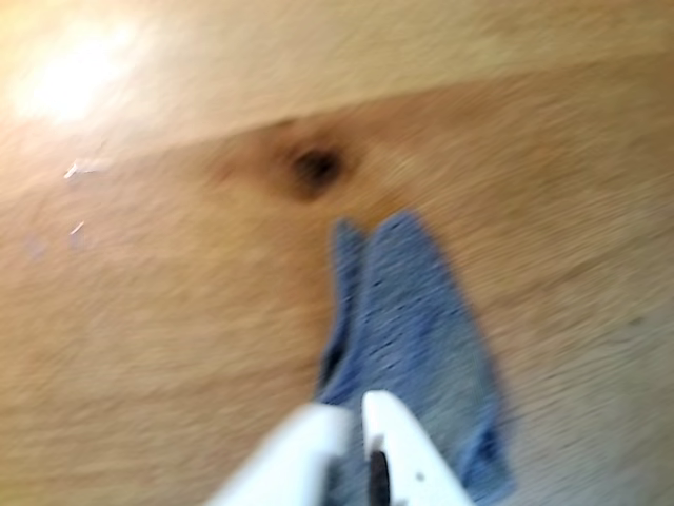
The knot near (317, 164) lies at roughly 13.3 cm from the camera.
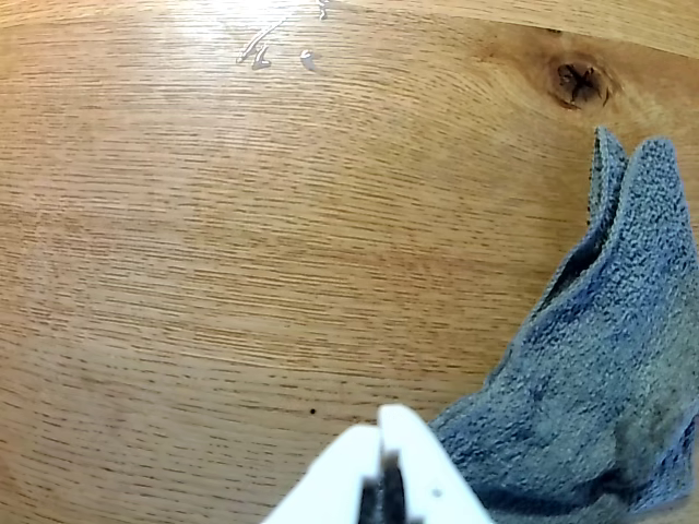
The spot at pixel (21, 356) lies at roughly 12.2 cm from the camera.
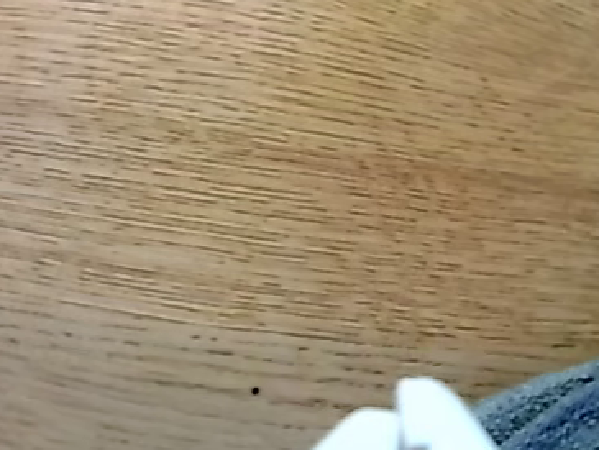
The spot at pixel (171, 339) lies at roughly 14.1 cm from the camera.
